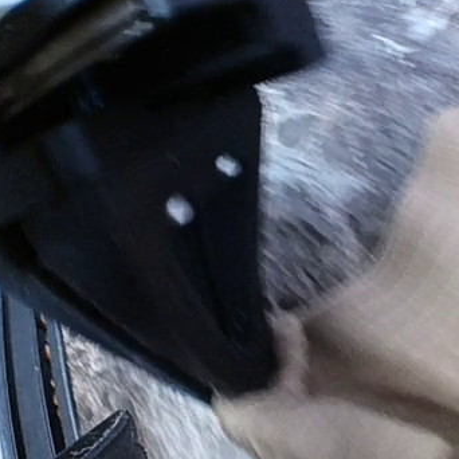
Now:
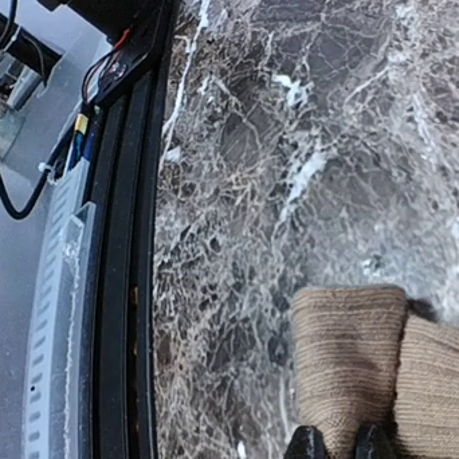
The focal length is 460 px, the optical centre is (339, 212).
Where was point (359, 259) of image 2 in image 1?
hidden
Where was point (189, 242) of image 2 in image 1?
hidden
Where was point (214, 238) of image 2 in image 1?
hidden
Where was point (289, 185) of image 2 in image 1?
hidden
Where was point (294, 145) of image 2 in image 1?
hidden
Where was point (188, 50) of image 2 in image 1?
hidden
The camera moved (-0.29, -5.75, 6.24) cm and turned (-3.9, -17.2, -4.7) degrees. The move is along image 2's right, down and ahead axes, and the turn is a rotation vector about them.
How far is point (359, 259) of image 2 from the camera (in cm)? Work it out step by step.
In image 1: hidden, so can't triangulate
Depth ≈ 12.7 cm
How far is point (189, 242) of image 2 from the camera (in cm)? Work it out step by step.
In image 1: hidden, so can't triangulate
Depth ≈ 17.6 cm
